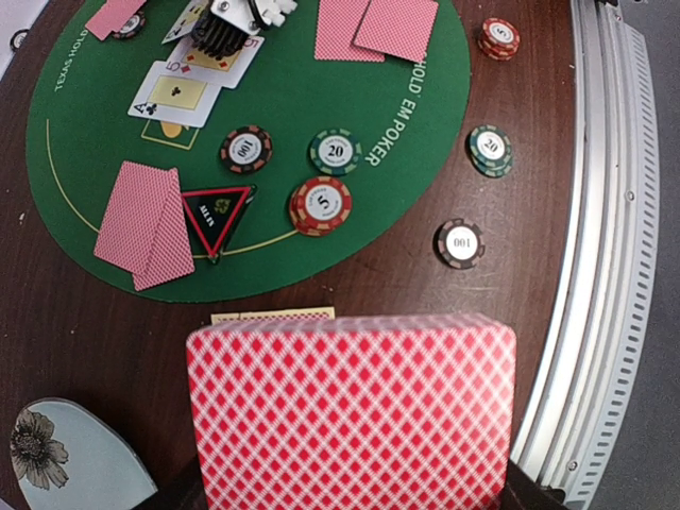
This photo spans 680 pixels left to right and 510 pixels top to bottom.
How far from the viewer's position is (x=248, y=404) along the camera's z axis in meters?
0.061

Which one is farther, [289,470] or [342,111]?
[342,111]

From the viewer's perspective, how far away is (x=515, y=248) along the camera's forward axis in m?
0.279

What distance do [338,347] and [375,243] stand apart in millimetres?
217

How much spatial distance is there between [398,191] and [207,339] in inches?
9.27

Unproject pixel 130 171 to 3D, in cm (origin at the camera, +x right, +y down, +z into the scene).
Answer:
(-19.1, -8.2, 26.5)

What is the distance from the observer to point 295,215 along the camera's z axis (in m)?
0.260

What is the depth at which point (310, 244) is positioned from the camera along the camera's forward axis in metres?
0.270

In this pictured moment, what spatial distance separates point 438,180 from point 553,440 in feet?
0.847

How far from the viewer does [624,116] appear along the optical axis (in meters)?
0.294

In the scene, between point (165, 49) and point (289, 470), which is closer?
point (289, 470)

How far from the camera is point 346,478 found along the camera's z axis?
0.197 feet

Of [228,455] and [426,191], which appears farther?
[426,191]

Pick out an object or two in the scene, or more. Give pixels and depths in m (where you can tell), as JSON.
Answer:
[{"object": "deck", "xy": [351, 409], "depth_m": 0.061}, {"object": "pale blue dish", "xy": [64, 468]}, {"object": "black triangular marker", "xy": [216, 216], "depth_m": 0.259}, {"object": "round green mat", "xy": [308, 101], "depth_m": 0.280}]

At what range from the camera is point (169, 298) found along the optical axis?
26.2cm

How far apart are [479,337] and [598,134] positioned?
1.177ft

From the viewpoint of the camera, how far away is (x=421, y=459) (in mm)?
61

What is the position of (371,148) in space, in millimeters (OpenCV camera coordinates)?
(18, -95, 278)
